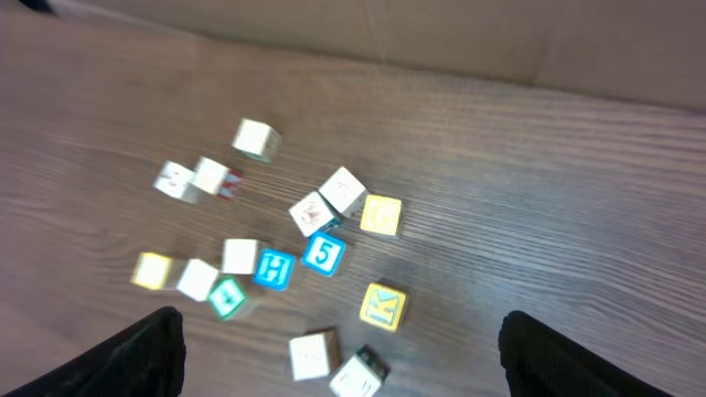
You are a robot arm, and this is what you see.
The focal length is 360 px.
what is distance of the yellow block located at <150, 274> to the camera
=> 33.9 cm
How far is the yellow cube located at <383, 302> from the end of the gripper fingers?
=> 19.0 cm
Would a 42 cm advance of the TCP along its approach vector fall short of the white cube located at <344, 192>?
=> No
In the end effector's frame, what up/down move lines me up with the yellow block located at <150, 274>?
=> Down: 13.6 cm
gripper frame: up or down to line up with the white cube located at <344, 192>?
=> Down
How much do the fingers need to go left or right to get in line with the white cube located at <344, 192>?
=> Left: 0.6 cm
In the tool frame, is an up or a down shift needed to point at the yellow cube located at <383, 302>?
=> Down
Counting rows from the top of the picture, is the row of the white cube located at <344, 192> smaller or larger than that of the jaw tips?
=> Smaller
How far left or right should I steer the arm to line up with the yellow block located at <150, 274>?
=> Left: 19.1 cm
